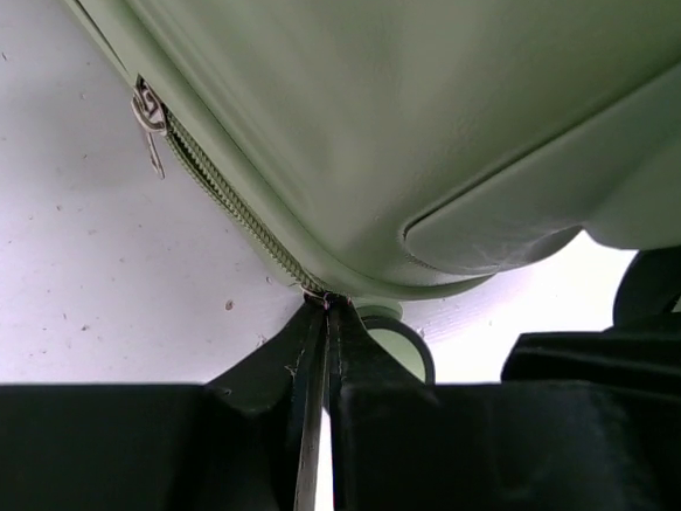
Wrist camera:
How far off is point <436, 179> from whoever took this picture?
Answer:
3.1 inches
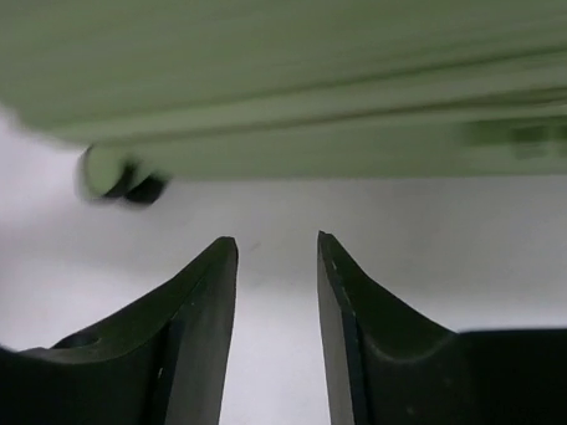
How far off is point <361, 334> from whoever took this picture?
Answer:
3.0 inches
